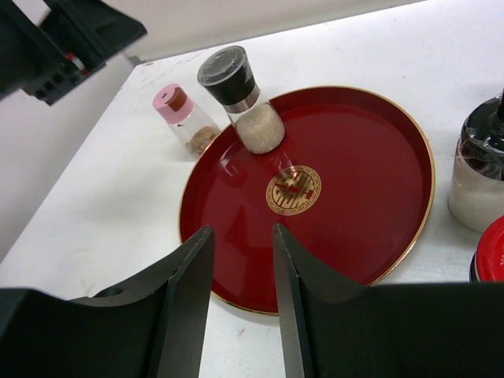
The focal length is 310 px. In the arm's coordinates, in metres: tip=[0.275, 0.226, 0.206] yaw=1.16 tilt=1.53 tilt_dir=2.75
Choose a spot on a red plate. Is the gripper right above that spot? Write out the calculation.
Red plate: pixel (347, 180)
Spot straight below the gripper: (335, 323)
Gap right in the image ≈ 0.040 m
Gap up in the image ≈ 0.147 m
Image right, in the arm's axes = (cos(yaw), sin(yaw)) = (cos(1.16), sin(1.16)) = (0.399, 0.917)
Image up, in the arm's axes = (-sin(yaw), cos(yaw)) = (-0.917, 0.399)
Move = gap right * image right + gap up * image up = 0.040 * (0.399, 0.917) + 0.147 * (-0.917, 0.399) = (-0.119, 0.095) m
New position = tip + move = (0.275, 0.226) + (-0.119, 0.095) = (0.156, 0.321) m
Length of the move = sqrt((-0.119)^2 + 0.095^2) = 0.152 m
Lined up (within 0.02 m)? 0.152 >= 0.02, so no
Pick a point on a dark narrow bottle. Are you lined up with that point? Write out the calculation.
Dark narrow bottle: pixel (482, 146)
Spot straight below the gripper: (335, 323)
Gap right in the image ≈ 0.135 m
Gap up in the image ≈ 0.069 m
Image right, in the arm's axes = (cos(yaw), sin(yaw)) = (cos(1.16), sin(1.16)) = (0.399, 0.917)
Image up, in the arm's axes = (-sin(yaw), cos(yaw)) = (-0.917, 0.399)
Move = gap right * image right + gap up * image up = 0.135 * (0.399, 0.917) + 0.069 * (-0.917, 0.399) = (-0.009, 0.151) m
New position = tip + move = (0.275, 0.226) + (-0.009, 0.151) = (0.266, 0.377) m
Length of the move = sqrt((-0.009)^2 + 0.151^2) = 0.151 m
Lined up (within 0.02 m)? 0.151 >= 0.02, so no
